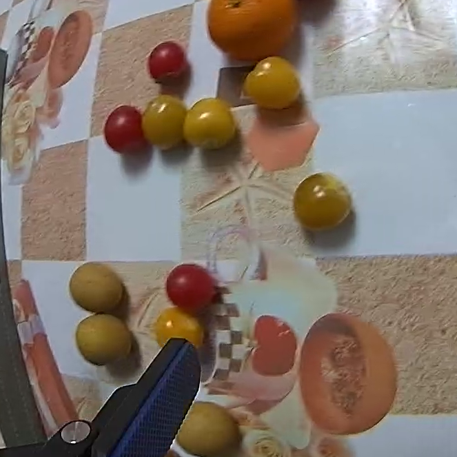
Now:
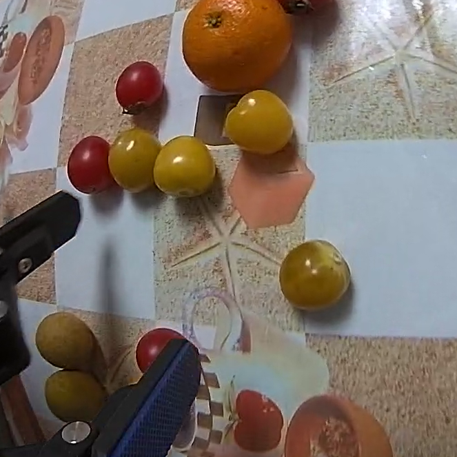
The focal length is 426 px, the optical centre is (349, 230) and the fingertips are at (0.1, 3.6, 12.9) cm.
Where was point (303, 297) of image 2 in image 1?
[313, 218]
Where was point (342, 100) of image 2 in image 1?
[340, 64]
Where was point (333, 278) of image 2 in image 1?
[337, 199]
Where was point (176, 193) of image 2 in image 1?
[203, 144]
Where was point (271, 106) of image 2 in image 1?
[282, 69]
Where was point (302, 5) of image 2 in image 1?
out of view
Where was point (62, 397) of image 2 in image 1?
[92, 338]
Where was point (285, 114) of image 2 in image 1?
[293, 77]
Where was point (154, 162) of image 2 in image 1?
[183, 119]
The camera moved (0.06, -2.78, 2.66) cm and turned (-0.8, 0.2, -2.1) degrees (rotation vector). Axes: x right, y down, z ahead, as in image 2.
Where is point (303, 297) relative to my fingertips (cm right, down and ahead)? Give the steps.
Match in image 1: (313, 218)
Lens distortion: small
With the camera's turn undone = (313, 218) rotated by (0.8, -0.2, 2.1) degrees = (312, 211)
Shift in y = 211 - 297 = -86 px
Pixels from centre = 211 - 230 = -19 px
Depth = (focal length * move down - pixels from centre * move ahead) / shift = (426 * (-2.78) - (-19) * 2.66) / (-86) = (-1184.28 - (-50.54)) / (-86) = -1133.74 / (-86) = 13.2 cm
Right of the camera = (x - centre x) * depth / focal length = (303 - 349) * 13.2 / 426 = -1.4 cm
Down from the camera = (y - centre y) * depth / focal length = (297 - 230) * 13.2 / 426 = 2.1 cm
From the fingertips = (right, down, depth) - fingertips = (-1.4, 2.1, 13.2) - (0.1, 3.6, 12.9) = (-1.5, -1.5, 0.3) cm
Between the fingers? maybe
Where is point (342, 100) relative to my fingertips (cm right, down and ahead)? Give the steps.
Match in image 1: (340, 64)
Lens distortion: too large to triangulate
Depth ~ 14.4 cm
Right of the camera = (x - centre x) * depth / focal length = (342 - 349) * 14.4 / 426 = -0.2 cm
Down from the camera = (y - centre y) * depth / focal length = (100 - 230) * 14.4 / 426 = -4.4 cm
From the fingertips = (right, down, depth) - fingertips = (-0.2, -4.4, 14.4) - (0.1, 3.6, 12.9) = (-0.3, -8.0, 1.5) cm
Between the fingers? no
